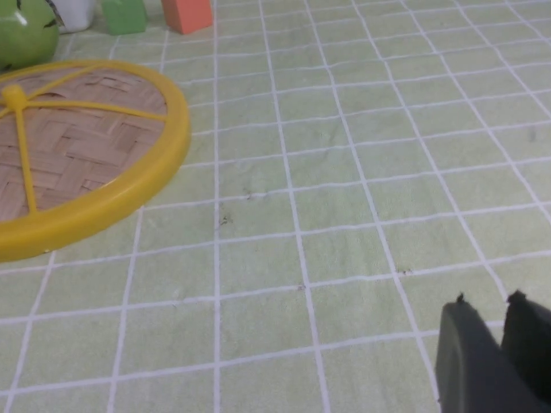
How much farther off is the spot at (297, 31) than the spot at (76, 300)? A rough figure will do. Don't use digits.
Answer: Two hundred ten millimetres.
What's the distance to the lid located at (33, 160) from the camera position? A rough figure will do. Don't use digits.
Answer: Three hundred thirty-two millimetres.
Now find how far the spot at (76, 300) is from the lid located at (33, 160). A rough figure will do. Don't use digits.
Answer: One hundred fourteen millimetres.
Which one's nearer, the spot at (174, 80) or the spot at (51, 328)?
Answer: The spot at (51, 328).
depth from camera for the spot at (476, 81)
A rough figure will do. Don't use digits.
Answer: Three hundred eighty-three millimetres.
farther from camera: the spot at (120, 306) or the spot at (410, 120)?
Answer: The spot at (410, 120).
